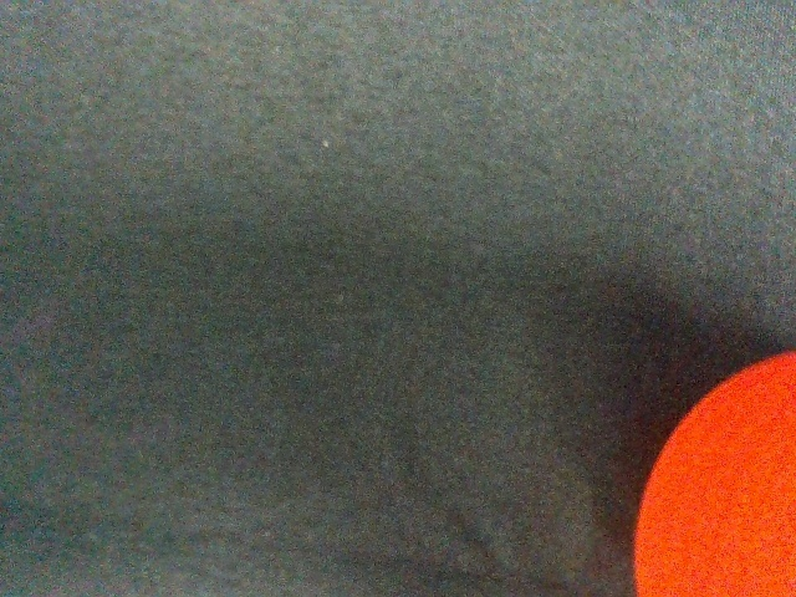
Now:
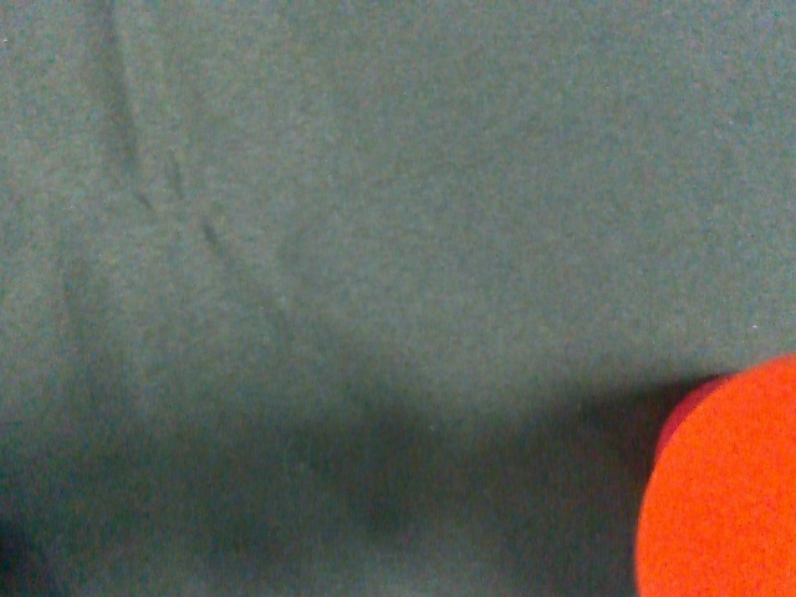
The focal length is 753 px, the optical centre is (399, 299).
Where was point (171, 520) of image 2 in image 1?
out of view
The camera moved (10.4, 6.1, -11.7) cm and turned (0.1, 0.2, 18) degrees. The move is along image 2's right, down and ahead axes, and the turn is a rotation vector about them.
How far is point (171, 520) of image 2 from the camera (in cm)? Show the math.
Same point in image 1: out of view, so can't triangulate
Depth ≈ 23.5 cm
